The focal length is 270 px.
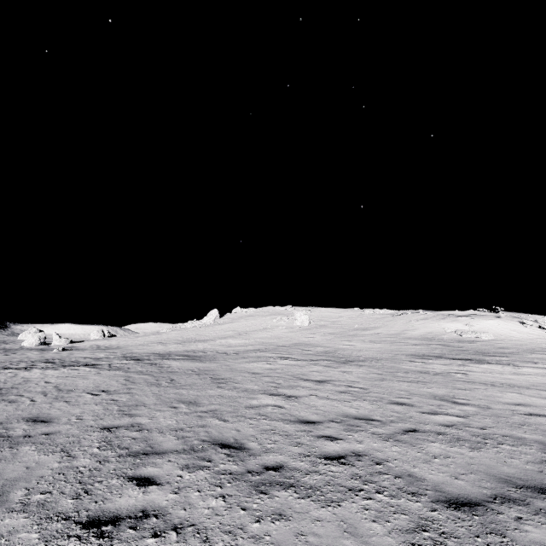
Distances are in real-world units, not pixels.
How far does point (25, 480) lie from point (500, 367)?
21.9 m

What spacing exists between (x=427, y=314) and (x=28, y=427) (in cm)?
4215

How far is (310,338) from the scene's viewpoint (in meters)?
33.7

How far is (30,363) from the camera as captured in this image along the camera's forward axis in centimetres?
2027

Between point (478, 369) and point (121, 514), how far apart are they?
18.8 m

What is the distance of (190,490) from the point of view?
4.49 meters

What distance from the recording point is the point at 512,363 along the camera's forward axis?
58.3ft

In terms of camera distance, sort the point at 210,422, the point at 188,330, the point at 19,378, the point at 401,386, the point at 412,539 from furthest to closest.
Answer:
the point at 188,330
the point at 19,378
the point at 401,386
the point at 210,422
the point at 412,539

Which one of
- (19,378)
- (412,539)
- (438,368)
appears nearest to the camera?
(412,539)

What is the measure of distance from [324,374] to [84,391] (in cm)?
1123

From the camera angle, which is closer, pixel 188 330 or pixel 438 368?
pixel 438 368

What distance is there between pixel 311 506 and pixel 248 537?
1099 millimetres

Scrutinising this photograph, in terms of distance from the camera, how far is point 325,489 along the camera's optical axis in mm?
4555

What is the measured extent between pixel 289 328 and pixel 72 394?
34.1 m

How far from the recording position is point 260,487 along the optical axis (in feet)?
15.0

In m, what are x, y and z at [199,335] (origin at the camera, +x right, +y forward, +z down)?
(-11.94, 44.16, 10.14)

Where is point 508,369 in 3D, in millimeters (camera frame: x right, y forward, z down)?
(13815, 16047, 5692)

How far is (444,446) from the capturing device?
627 cm

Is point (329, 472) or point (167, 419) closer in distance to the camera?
point (329, 472)

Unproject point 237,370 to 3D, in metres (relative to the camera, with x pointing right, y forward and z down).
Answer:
(-2.09, 16.09, 5.76)

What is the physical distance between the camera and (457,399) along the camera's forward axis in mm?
10195

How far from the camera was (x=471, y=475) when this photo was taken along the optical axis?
505 cm

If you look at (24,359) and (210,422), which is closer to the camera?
(210,422)
